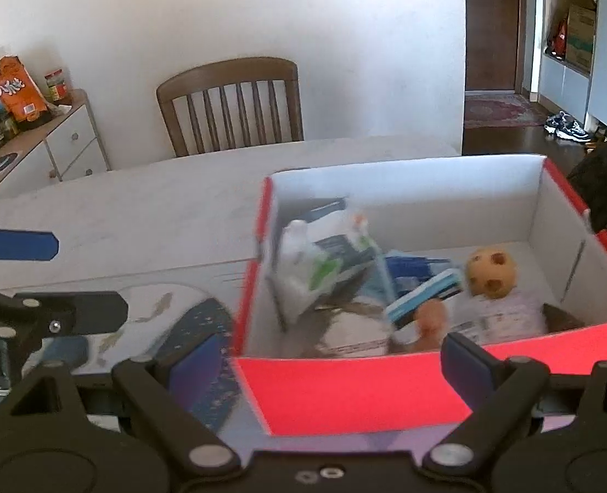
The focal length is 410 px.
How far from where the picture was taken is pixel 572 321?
0.27m

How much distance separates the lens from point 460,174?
369mm

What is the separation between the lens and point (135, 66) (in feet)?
3.82

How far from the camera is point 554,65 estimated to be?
2.23 metres

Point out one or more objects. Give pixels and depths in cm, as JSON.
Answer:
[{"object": "toy", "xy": [493, 279], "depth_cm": 30.4}, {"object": "box", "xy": [353, 398], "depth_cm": 24.2}, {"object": "packets", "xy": [326, 268], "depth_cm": 31.7}, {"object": "mat", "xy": [210, 316], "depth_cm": 40.0}]

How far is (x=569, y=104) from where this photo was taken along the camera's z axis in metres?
2.19

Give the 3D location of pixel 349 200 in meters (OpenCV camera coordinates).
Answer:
(0.044, -0.044, 0.392)

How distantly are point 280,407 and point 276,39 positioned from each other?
1152mm

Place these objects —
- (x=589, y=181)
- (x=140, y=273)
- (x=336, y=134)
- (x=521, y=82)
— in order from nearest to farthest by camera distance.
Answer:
(x=140, y=273), (x=589, y=181), (x=336, y=134), (x=521, y=82)

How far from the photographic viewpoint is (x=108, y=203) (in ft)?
2.02

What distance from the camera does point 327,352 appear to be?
0.30m

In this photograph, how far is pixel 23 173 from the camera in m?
0.88

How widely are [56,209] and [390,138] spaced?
60.0cm

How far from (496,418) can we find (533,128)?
2751 mm

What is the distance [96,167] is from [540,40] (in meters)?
2.87

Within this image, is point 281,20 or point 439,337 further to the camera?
point 281,20

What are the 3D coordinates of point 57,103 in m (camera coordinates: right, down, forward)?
(-0.819, -0.464, 1.114)

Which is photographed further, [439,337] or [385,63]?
[385,63]
